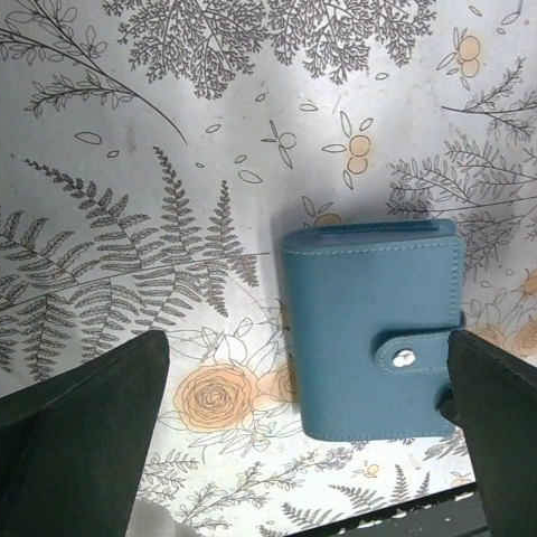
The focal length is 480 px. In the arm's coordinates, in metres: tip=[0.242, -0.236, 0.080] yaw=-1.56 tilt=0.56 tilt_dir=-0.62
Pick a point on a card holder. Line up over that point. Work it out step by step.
Card holder: pixel (371, 273)
Spot straight below the gripper: (257, 254)
Gap right in the picture ≈ 0.038 m
Gap up in the picture ≈ 0.000 m
Picture right, in the arm's axes = (cos(yaw), sin(yaw)) = (cos(-1.56), sin(-1.56)) = (0.011, -1.000)
Picture up, in the arm's axes = (-sin(yaw), cos(yaw)) = (1.000, 0.011)
Move = gap right * picture right + gap up * picture up = 0.038 * (0.011, -1.000) + 0.000 * (1.000, 0.011) = (0.000, -0.038) m
Goal = tip + move = (0.242, -0.236) + (0.000, -0.038) = (0.242, -0.274) m
Distance to move = sqrt(0.000^2 + (-0.038)^2) = 0.038 m
Lined up before moving (within 0.02 m)? 0.038 >= 0.02, so no
